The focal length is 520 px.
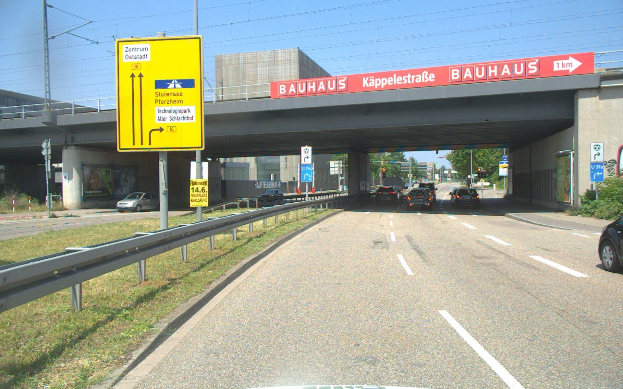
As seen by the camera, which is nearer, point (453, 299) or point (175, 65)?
point (453, 299)

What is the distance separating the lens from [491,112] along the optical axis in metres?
30.0

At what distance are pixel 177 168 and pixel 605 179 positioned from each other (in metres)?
42.5

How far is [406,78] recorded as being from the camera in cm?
2966

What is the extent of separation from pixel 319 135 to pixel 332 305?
29.2 m

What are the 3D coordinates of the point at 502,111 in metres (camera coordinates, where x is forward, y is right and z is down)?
(29.76, 10.57, -4.30)

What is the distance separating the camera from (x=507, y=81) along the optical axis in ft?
92.2

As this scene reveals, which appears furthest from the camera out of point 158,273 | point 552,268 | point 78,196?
point 78,196

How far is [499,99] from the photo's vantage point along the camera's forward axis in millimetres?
29810

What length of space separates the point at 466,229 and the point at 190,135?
11.5 meters

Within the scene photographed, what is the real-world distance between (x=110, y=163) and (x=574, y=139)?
118 feet

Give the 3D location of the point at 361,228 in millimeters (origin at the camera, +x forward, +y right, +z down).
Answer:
(20912, 1780, 1402)

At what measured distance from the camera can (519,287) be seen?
9015 millimetres

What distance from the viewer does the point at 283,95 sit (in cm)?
3253

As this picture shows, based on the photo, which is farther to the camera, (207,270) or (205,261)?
(205,261)

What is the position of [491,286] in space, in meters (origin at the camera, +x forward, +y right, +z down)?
(9.04, 3.01, 1.56)

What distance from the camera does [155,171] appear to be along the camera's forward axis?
52043 mm

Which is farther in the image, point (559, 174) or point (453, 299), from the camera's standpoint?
point (559, 174)

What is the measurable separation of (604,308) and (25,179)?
79.0 metres

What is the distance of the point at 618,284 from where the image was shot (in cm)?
920

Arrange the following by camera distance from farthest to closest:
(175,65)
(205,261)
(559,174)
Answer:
(559,174) > (175,65) > (205,261)

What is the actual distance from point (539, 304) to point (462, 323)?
1.82 m

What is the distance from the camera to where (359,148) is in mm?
52736
